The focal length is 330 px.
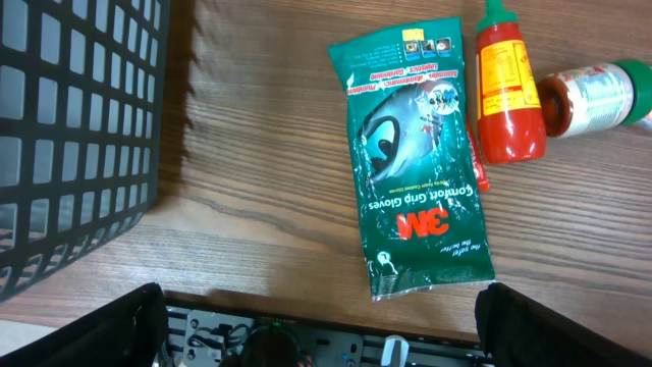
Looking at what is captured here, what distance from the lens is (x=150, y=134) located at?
1.128 feet

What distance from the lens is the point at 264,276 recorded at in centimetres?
39.7

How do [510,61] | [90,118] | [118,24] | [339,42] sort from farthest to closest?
1. [339,42]
2. [510,61]
3. [118,24]
4. [90,118]

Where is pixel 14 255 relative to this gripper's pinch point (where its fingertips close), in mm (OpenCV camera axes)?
(-181, 8, 96)

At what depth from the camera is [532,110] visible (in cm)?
31.7

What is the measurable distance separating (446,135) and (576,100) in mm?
119

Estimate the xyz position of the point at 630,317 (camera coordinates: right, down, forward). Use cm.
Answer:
(36.0, 15.8, 38.9)

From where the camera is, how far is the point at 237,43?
1.248 ft

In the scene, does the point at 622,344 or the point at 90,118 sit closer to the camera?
the point at 90,118

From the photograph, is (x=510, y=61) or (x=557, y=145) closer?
(x=510, y=61)

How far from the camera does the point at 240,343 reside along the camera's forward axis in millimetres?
371

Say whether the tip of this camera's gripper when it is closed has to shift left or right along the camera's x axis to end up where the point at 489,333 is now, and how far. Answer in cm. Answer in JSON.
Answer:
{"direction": "right", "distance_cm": 4.8}

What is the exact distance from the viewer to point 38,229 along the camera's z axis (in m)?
0.205

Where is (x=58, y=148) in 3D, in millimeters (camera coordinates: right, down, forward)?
(-175, -23, 214)

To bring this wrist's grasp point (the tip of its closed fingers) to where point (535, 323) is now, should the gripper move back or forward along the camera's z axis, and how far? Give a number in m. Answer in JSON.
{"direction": "back", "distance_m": 0.022}

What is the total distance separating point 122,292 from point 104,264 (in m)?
0.041

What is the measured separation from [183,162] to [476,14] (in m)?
0.378

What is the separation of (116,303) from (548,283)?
1.476 feet

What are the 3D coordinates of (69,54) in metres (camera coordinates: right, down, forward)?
(-0.168, -0.085, 0.214)

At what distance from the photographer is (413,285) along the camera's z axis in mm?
377

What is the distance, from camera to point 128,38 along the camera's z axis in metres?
0.283

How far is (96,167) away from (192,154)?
0.454 feet

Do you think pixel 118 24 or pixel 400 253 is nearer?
pixel 118 24

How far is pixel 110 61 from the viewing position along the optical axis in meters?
0.259

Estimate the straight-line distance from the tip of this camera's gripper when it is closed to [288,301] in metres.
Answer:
0.324

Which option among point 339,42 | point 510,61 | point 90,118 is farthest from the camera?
point 339,42

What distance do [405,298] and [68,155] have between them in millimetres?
355
